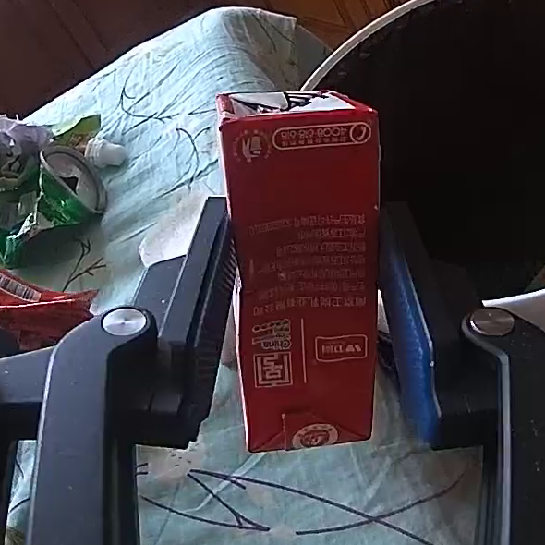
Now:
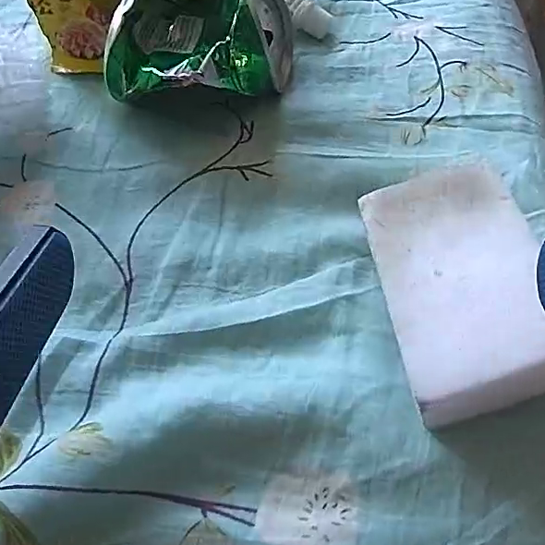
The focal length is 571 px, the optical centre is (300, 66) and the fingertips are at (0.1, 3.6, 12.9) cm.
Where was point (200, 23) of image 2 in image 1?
[35, 194]
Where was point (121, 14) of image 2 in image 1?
out of view
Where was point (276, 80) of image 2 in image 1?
[90, 206]
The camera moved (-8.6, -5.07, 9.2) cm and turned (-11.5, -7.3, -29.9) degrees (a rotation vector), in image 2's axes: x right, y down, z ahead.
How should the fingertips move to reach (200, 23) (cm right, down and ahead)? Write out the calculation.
Same point in image 1: (35, 194)
Lens distortion: too large to triangulate
Depth ≈ 27.4 cm
Right of the camera = (x − centre x) × depth ÷ focal length = (200 − 300) × 27.4 ÷ 571 = -4.8 cm
Down from the camera = (y − centre y) × depth ÷ focal length = (23 − 66) × 27.4 ÷ 571 = -2.1 cm
From the fingertips = (right, down, depth) − fingertips = (-4.8, -2.1, 27.4) − (0.1, 3.6, 12.9) = (-4.9, -5.7, 14.5) cm
Would closing now pinch that exact spot? no
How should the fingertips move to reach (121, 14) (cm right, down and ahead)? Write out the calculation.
Same point in image 1: out of view, so can't triangulate
Depth ≈ 24.9 cm
Right of the camera ≈ -8.1 cm
Down from the camera ≈ -2.4 cm
From the fingertips = (right, down, depth) − fingertips = (-8.1, -2.4, 24.9) − (0.1, 3.6, 12.9) = (-8.2, -6.0, 12.0) cm
Would closing now pinch that exact spot? no
